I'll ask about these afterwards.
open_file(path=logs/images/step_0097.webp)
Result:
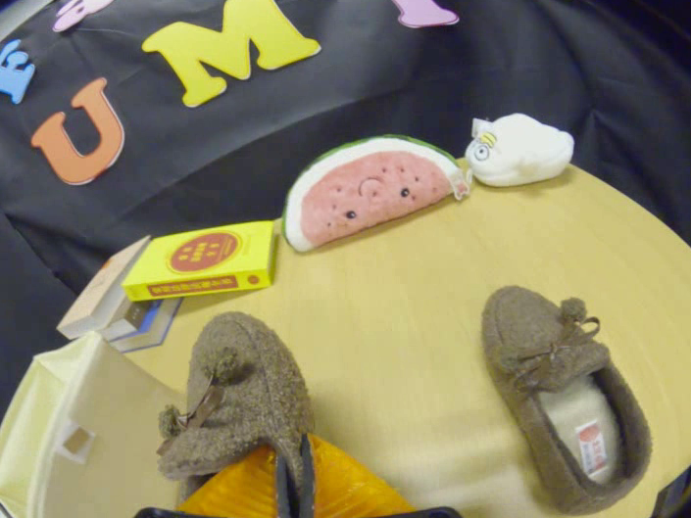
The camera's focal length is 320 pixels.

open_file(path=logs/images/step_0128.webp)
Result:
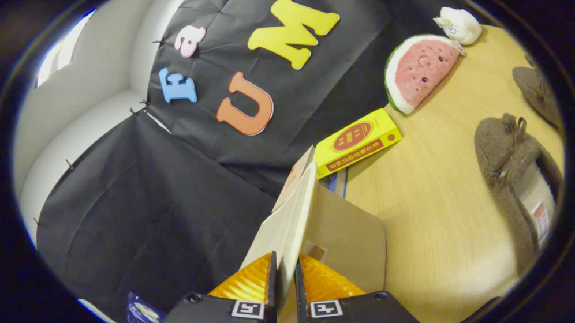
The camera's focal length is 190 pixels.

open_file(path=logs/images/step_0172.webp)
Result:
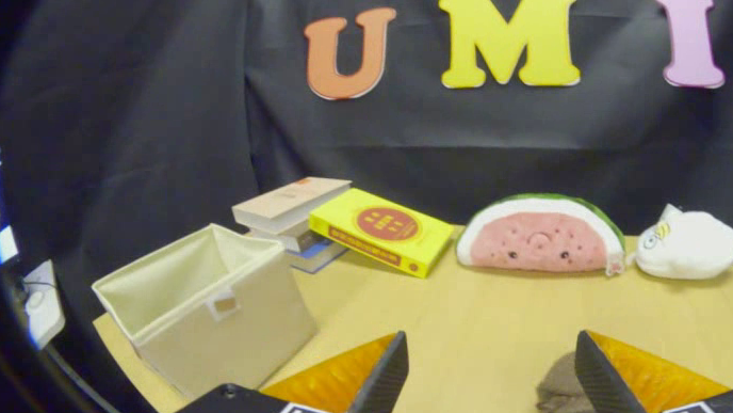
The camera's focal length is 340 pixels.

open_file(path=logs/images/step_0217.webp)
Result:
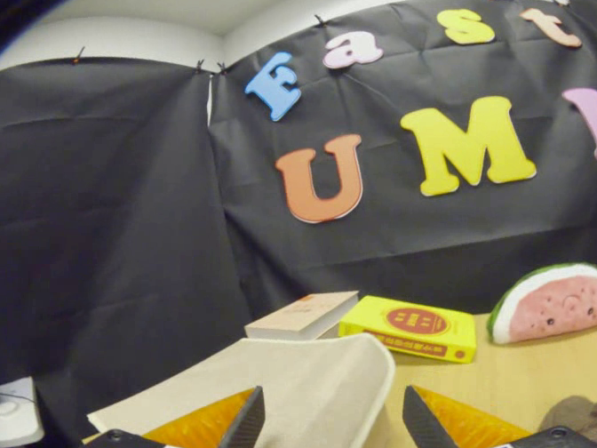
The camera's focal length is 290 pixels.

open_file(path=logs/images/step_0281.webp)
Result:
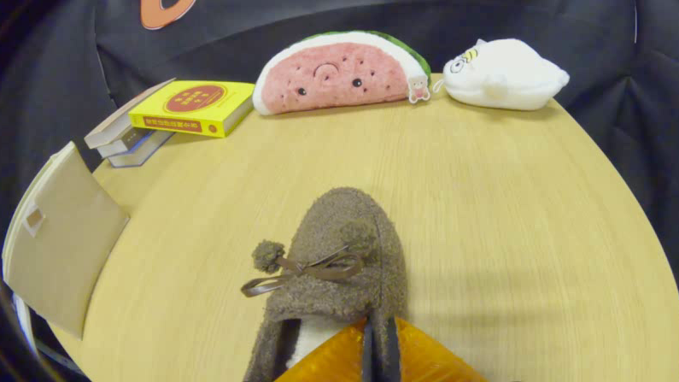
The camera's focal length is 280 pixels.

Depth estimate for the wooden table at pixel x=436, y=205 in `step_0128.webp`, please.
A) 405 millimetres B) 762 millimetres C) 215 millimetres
C)
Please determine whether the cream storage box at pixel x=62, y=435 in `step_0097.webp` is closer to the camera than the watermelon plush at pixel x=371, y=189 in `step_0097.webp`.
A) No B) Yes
B)
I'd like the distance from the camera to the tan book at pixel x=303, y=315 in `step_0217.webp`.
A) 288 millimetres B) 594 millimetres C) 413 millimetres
B)
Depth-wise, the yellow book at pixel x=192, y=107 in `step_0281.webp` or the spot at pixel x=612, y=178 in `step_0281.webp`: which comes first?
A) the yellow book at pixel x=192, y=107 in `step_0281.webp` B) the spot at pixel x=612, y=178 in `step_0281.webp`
B)
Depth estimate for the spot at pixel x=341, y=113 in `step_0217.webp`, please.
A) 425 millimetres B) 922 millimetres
B)
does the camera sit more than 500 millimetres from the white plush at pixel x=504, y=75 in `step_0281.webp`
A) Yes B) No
B)
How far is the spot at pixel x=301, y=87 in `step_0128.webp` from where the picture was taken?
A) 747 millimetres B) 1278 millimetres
A)
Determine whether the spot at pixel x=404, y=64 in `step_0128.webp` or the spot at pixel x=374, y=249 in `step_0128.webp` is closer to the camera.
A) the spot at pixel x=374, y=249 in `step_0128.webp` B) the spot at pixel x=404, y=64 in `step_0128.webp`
A)
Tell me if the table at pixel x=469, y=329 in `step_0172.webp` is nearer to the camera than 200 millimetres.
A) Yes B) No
B)
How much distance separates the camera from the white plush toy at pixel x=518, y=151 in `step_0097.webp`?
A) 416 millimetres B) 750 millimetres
A)
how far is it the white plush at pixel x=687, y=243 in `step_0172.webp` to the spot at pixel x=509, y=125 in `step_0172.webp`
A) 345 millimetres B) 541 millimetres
B)
